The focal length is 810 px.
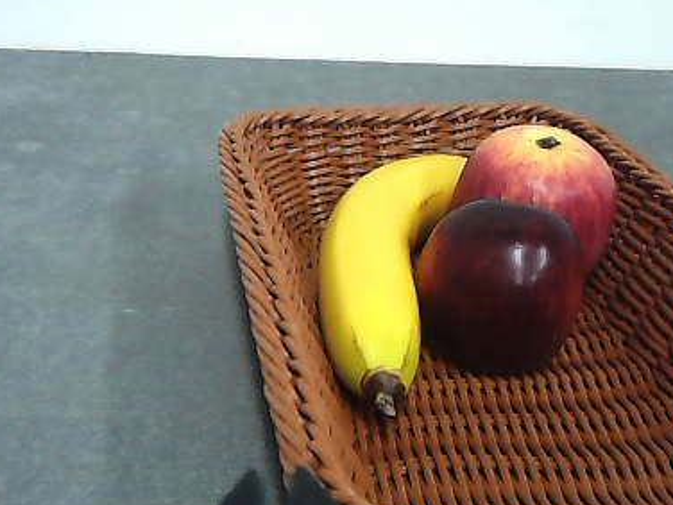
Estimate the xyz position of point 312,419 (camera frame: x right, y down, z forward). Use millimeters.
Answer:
(-7, 48, 230)

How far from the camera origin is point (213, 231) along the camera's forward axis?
1.487ft

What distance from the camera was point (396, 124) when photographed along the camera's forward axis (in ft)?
1.482

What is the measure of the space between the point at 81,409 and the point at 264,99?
392 millimetres

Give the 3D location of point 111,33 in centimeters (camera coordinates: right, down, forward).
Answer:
(-20.2, -19.7, 73.2)

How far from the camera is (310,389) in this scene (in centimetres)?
24.3

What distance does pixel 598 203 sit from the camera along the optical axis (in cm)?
36.0

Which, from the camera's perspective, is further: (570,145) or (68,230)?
(68,230)

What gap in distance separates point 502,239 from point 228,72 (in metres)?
0.459

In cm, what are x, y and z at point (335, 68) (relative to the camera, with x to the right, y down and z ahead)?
(-0.1, -16.4, 74.2)

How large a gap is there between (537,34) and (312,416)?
62.3 centimetres

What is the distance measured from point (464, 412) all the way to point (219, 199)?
0.750 ft

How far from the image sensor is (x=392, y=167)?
0.416 metres

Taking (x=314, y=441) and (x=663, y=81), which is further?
(x=663, y=81)

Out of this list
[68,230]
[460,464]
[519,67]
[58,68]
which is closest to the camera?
[460,464]

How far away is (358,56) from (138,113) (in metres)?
0.241

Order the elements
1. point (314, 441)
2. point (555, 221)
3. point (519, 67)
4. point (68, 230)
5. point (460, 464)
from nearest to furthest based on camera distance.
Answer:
1. point (314, 441)
2. point (460, 464)
3. point (555, 221)
4. point (68, 230)
5. point (519, 67)

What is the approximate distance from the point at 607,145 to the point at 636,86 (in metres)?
0.351

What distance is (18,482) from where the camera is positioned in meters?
0.279

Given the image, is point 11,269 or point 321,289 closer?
point 321,289

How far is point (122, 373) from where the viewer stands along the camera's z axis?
337 mm

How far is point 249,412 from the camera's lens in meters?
0.320

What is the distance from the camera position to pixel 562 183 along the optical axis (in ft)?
1.158
